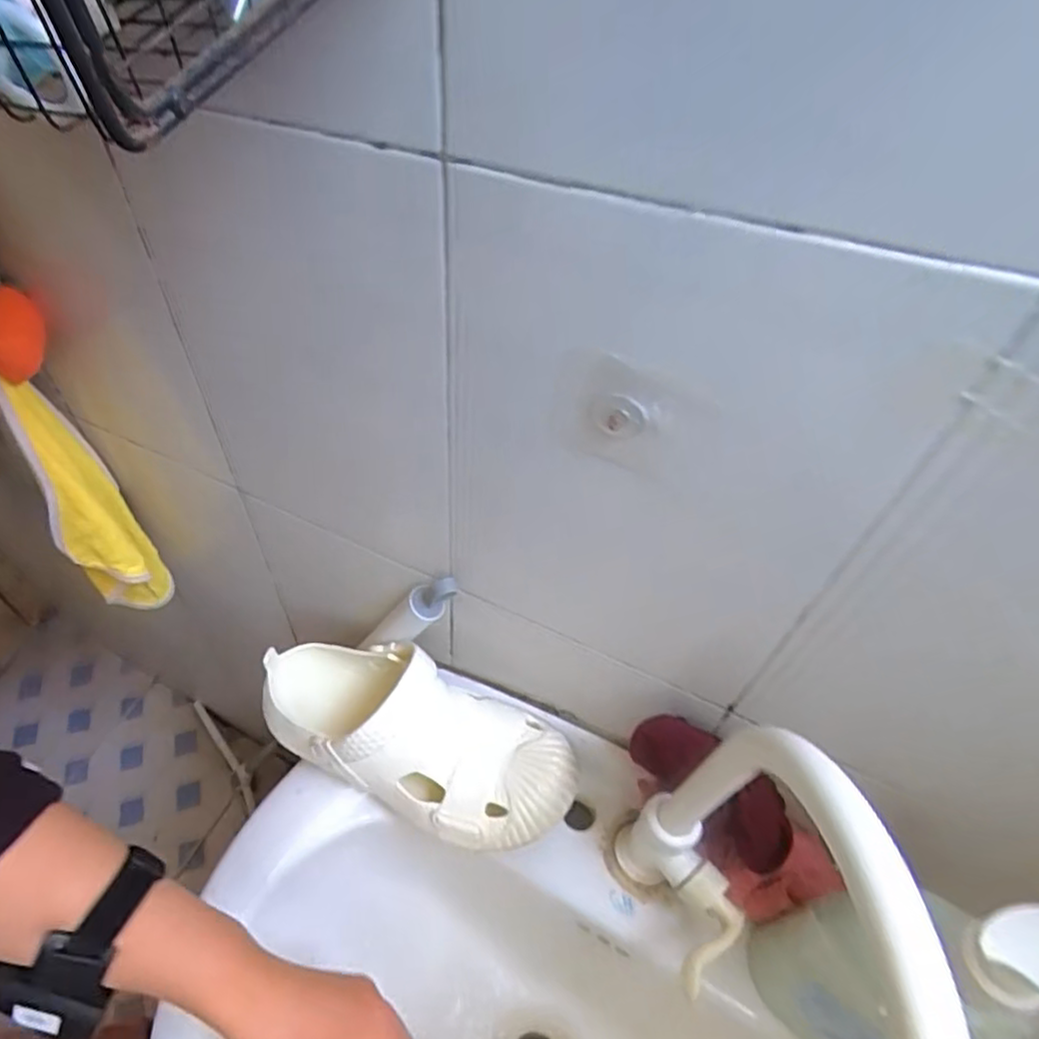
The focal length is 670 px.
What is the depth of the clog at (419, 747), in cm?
51.1
